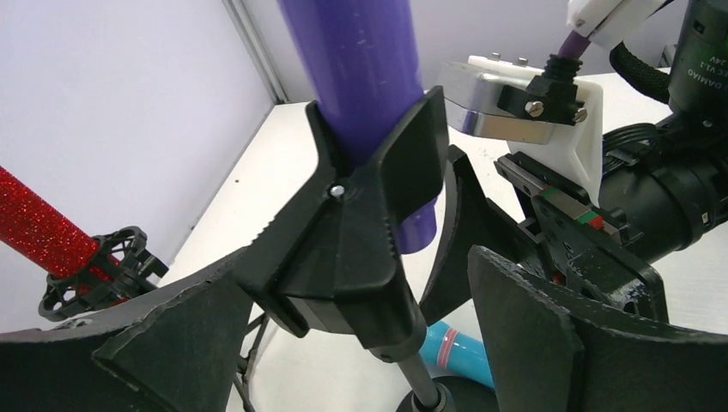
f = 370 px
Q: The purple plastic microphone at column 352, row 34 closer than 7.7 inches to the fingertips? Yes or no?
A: Yes.
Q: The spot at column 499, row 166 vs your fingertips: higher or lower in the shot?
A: Higher.
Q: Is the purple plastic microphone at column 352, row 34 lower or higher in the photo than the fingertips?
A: Higher.
